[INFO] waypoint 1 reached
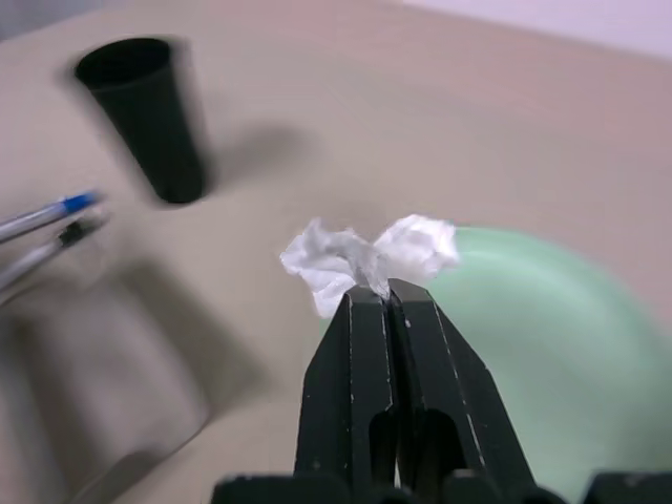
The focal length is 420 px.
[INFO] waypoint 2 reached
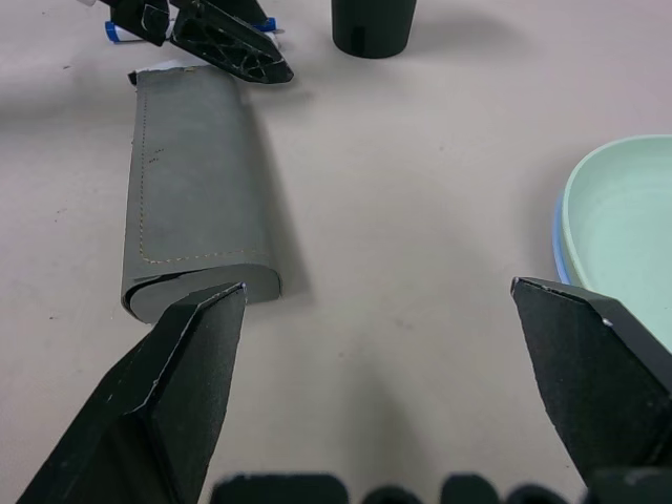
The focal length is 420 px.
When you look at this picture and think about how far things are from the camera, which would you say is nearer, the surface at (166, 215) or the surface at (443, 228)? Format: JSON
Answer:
{"answer": "surface at (166, 215)"}
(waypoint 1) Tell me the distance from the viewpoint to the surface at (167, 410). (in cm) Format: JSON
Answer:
{"answer_cm": 22.9}
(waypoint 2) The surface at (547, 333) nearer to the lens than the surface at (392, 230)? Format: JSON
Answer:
{"answer": true}
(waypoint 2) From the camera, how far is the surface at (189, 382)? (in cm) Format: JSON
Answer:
{"answer_cm": 7.0}
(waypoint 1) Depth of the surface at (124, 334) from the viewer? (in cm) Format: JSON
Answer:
{"answer_cm": 26.2}
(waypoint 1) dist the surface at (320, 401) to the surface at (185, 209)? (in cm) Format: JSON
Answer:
{"answer_cm": 29.6}
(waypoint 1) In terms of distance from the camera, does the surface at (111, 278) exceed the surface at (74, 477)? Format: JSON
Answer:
{"answer": true}
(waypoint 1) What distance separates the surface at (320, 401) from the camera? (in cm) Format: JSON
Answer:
{"answer_cm": 6.3}
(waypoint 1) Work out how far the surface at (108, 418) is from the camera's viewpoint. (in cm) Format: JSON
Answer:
{"answer_cm": 22.7}
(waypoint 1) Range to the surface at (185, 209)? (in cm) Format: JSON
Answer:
{"answer_cm": 32.9}
